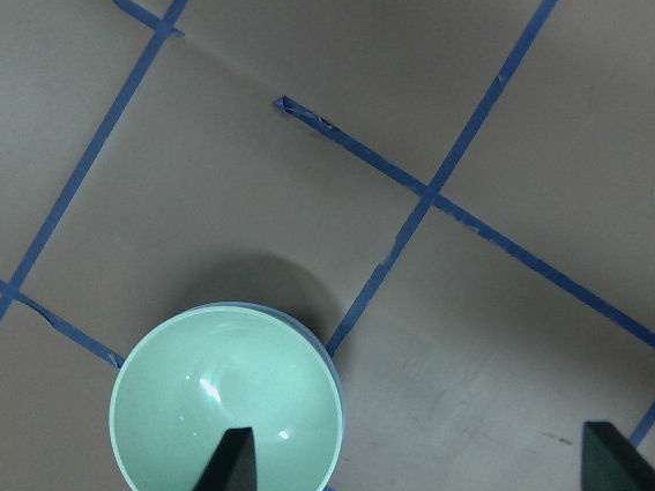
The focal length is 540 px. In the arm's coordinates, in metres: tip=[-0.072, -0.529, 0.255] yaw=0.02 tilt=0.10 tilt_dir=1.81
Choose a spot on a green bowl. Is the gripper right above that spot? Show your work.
Green bowl: pixel (226, 364)
Going straight down, the gripper lands at: (399, 313)
Error right in the picture ≈ -0.133 m
Error up in the picture ≈ -0.036 m
Picture right, in the arm's axes = (cos(yaw), sin(yaw)) = (cos(0.02), sin(0.02)) = (1.000, 0.020)
Picture up, in the arm's axes = (-sin(yaw), cos(yaw)) = (-0.020, 1.000)
Move = error right × picture right + error up × picture up = -0.133 × (1.000, 0.020) + (-0.036) × (-0.020, 1.000) = (-0.132, -0.039) m
New position = tip + move = (-0.072, -0.529) + (-0.132, -0.039) = (-0.204, -0.568) m
Distance to move = √((-0.132)² + (-0.039)²) = 0.138 m
Lined up (within 0.02 m)? 0.138 ≥ 0.02, so no
